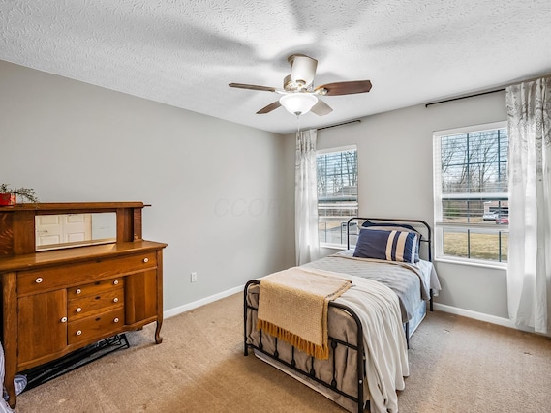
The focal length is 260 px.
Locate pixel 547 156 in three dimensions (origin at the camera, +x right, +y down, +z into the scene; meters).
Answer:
(2.58, -0.48, 2.50)

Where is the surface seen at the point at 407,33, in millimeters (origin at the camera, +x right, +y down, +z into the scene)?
(937, -1235, 1878)

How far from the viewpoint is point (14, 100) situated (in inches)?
87.9

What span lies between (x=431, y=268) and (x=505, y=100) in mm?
1947

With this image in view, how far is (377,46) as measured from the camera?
2041mm

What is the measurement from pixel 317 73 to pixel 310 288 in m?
1.94

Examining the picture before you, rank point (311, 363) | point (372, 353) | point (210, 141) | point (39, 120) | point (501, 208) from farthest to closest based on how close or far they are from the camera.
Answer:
1. point (210, 141)
2. point (501, 208)
3. point (39, 120)
4. point (311, 363)
5. point (372, 353)

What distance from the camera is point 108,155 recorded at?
2.76 m

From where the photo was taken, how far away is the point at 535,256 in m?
2.55

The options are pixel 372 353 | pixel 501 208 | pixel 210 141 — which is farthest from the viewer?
pixel 210 141

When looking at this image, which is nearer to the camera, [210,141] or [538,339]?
[538,339]

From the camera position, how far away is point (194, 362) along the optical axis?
2299 millimetres

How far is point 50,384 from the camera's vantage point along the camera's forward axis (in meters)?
2.01

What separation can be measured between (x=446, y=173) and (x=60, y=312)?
162 inches

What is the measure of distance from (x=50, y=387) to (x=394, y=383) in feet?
8.19

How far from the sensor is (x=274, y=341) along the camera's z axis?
2.20m

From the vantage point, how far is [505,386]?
6.35 feet

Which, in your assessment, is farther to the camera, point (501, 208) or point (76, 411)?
point (501, 208)

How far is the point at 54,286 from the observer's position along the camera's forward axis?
6.47 feet

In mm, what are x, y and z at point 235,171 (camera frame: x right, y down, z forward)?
(-601, -531, 3991)

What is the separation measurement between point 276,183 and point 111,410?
3.57 metres

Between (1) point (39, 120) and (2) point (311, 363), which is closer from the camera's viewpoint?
(2) point (311, 363)

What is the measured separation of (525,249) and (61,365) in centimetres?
439
